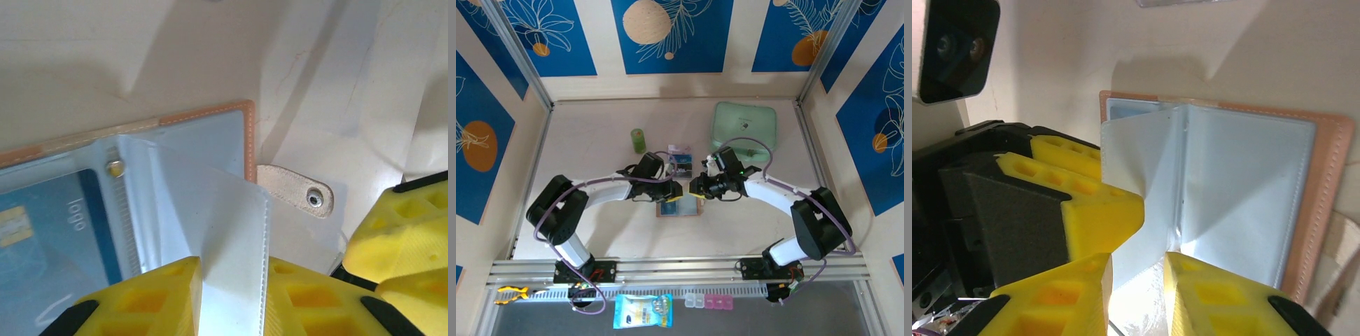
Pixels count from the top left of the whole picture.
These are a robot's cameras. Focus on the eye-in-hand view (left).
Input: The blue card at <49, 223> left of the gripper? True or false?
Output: True
